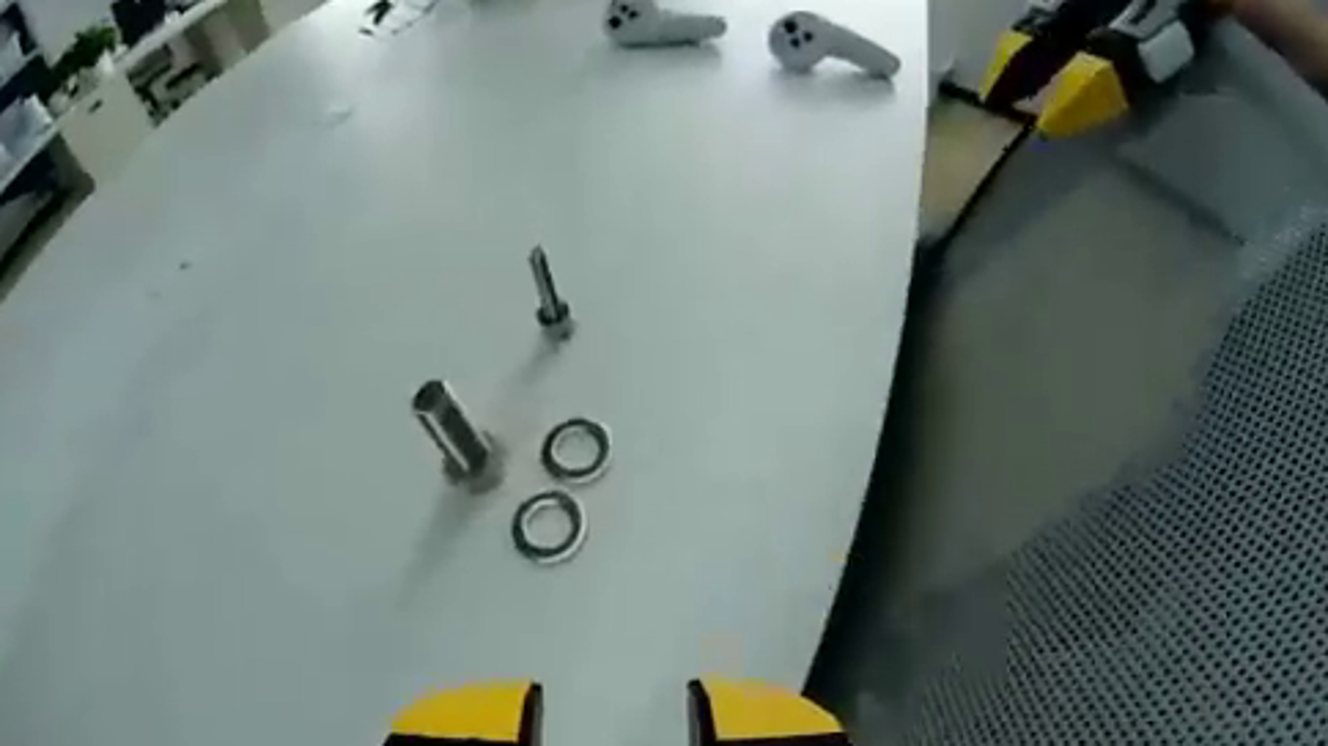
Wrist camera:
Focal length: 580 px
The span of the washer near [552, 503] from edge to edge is 0.035 m.
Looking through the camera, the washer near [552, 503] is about 0.275 m away.
